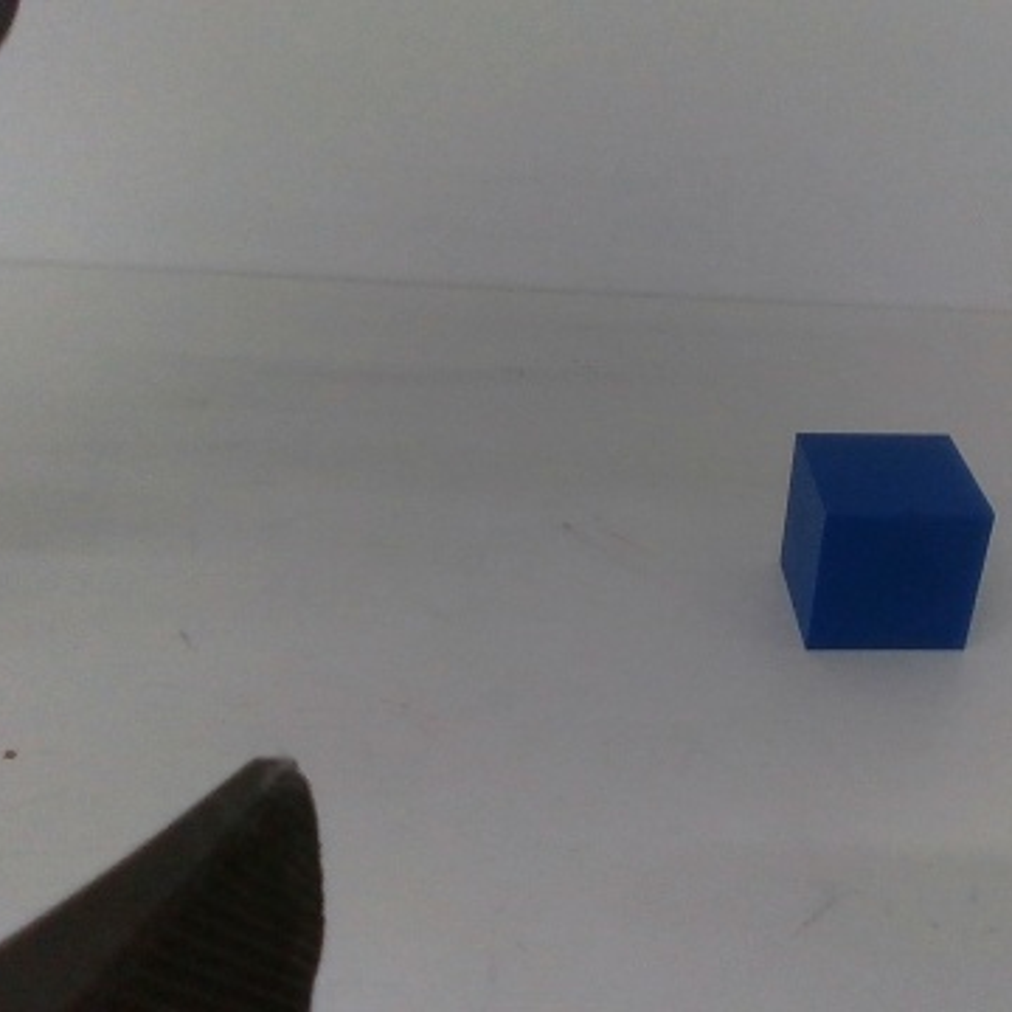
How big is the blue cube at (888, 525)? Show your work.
True span: about 6.9 cm
Edges: (888, 434), (888, 647)
Span in the image = 647 - 434 = 213 px
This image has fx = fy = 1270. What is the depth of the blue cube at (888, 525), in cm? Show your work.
Distance from the camera = focal length * true span / span in the image = 1270 * 6.9 / 213 = 41.1 cm
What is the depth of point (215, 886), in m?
0.09
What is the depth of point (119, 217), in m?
0.64
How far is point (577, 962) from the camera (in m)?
0.30
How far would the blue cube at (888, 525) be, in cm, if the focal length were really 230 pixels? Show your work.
Distance from the camera = focal length * true span / span in the image = 230 * 6.9 / 213 = 7.5 cm
